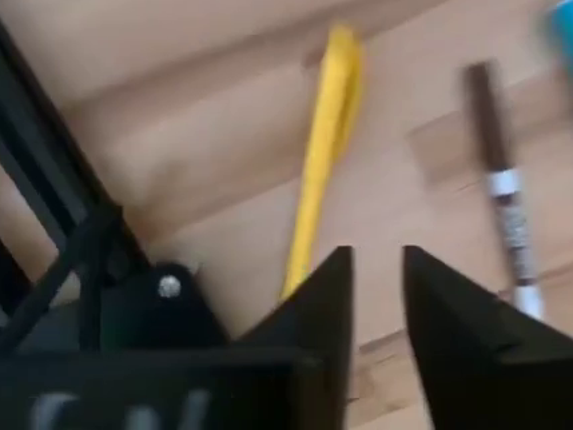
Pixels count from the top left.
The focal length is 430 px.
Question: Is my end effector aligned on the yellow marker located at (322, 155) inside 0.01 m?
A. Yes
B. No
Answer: B

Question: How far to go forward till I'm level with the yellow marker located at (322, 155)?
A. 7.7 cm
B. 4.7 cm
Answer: A

